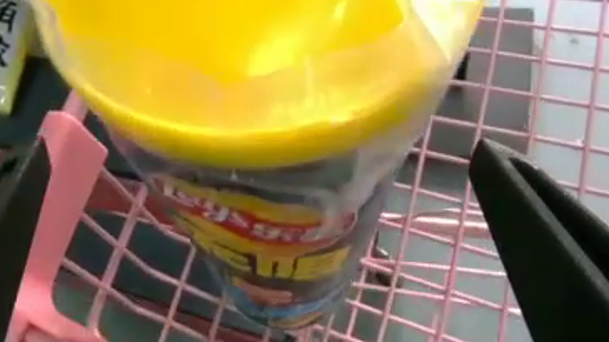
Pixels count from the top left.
1. Between point (379,114) and the canister near (257,92), how far is it?
17 mm.
2. how far apart point (324,191) and point (359,112)
23 mm.
3. Along the viewing direction, how far away is point (147,22)?
A. 79 mm
B. 40 mm
A
